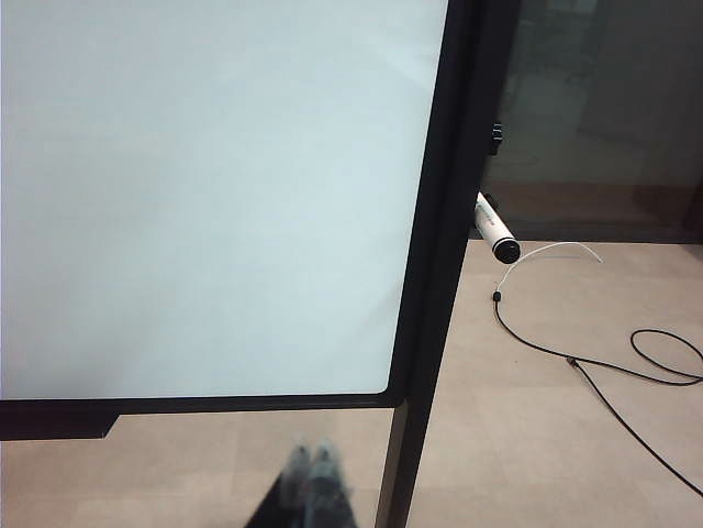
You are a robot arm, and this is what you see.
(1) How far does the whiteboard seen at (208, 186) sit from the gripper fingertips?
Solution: 24.9 cm
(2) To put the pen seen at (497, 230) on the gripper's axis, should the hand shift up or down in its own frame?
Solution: down
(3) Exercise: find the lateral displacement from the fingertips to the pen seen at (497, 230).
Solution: 9.1 cm right
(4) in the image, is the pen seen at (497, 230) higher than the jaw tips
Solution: yes
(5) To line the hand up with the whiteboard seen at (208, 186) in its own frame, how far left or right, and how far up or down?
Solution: 9.0 cm left, 4.2 cm down
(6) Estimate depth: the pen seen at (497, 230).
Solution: 31.1 cm
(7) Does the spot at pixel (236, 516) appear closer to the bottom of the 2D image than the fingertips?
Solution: yes
